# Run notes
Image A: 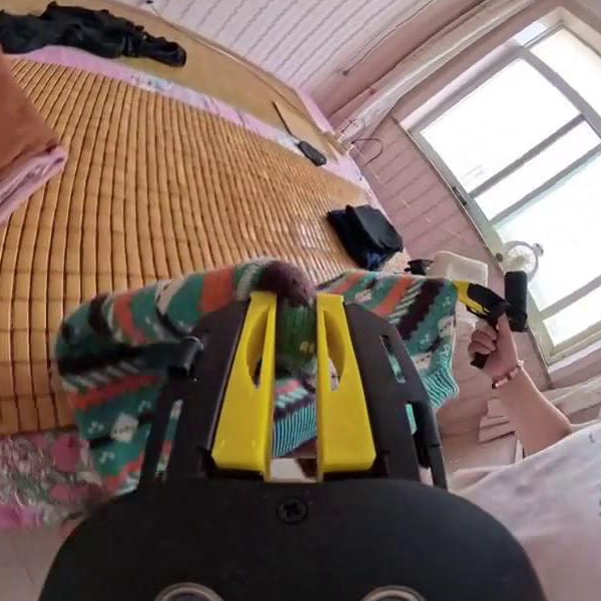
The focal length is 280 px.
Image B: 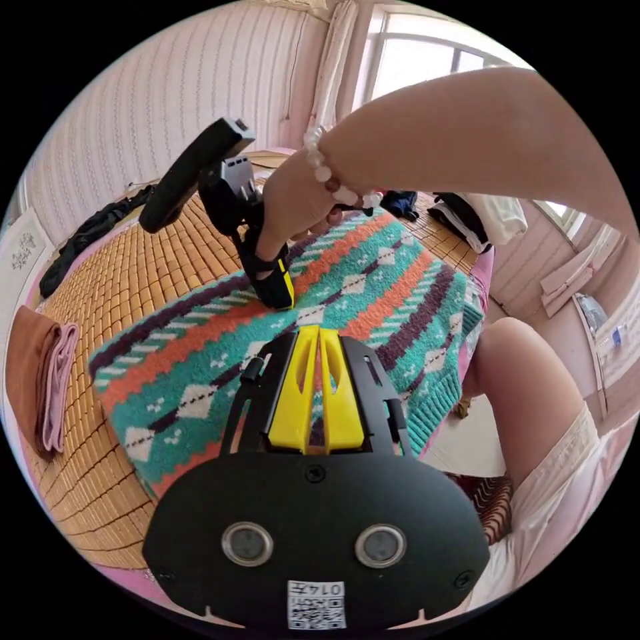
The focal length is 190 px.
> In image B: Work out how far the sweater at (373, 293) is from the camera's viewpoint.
Close to 22.9cm.
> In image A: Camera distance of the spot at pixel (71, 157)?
That's 33.6cm.
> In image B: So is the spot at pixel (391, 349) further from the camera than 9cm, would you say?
yep
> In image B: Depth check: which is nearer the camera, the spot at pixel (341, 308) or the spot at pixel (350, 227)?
The spot at pixel (341, 308) sits closer.
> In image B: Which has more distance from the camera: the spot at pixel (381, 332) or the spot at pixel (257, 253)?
The farther one is the spot at pixel (381, 332).
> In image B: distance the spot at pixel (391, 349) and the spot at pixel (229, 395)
Just about 16.7cm.
